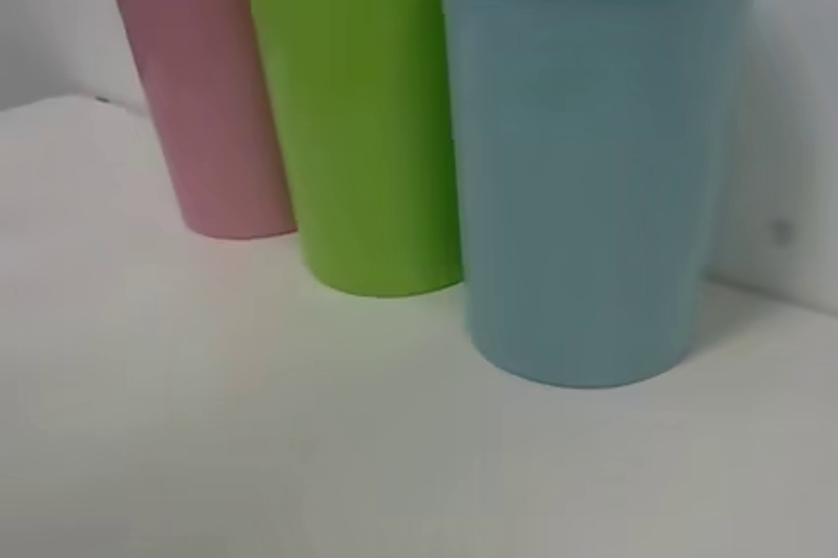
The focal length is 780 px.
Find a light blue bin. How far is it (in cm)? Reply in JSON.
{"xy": [589, 112], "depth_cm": 36.1}
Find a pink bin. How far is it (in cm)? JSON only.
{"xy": [185, 4], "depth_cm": 53.0}
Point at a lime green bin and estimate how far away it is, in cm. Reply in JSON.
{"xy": [352, 44], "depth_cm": 45.1}
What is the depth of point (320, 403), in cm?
46.3
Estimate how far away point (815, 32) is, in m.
0.44
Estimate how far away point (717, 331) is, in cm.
50.6
